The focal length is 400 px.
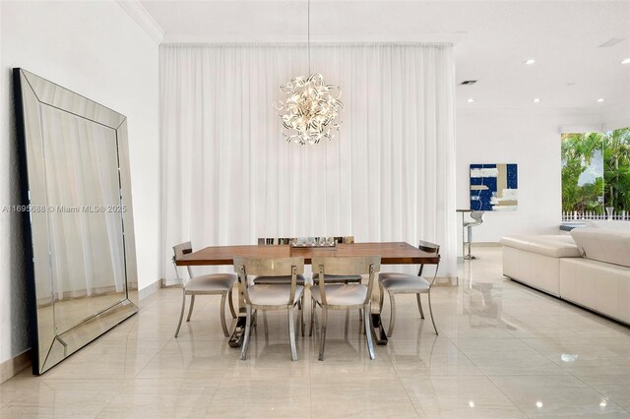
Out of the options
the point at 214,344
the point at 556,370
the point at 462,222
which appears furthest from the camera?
the point at 462,222

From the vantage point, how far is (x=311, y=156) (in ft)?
18.1

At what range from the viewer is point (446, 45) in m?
5.50

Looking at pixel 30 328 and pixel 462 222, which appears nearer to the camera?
pixel 30 328

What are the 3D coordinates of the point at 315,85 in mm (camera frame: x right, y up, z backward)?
(5, 1258, -4016)

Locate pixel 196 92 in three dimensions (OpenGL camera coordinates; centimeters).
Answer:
(-163, 161, -547)

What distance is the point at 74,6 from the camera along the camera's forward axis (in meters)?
3.46

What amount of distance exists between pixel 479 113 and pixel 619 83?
9.06 ft

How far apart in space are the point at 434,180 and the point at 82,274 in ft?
14.2

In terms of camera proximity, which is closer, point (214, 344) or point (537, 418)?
point (537, 418)

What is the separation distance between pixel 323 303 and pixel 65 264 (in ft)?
6.46

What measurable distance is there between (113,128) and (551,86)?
7601mm

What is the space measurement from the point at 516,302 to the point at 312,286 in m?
2.68

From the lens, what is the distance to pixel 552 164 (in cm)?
964

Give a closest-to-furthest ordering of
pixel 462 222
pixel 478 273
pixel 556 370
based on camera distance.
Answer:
pixel 556 370 < pixel 478 273 < pixel 462 222

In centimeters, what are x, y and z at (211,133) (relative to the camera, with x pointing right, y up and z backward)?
(-143, 105, -546)

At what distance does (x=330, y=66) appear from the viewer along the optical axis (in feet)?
18.2

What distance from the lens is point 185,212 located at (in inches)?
213

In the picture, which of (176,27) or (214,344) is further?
(176,27)

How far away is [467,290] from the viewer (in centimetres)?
520

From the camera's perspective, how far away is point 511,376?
103 inches

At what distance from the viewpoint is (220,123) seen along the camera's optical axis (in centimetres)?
547

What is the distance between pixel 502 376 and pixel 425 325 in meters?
1.13
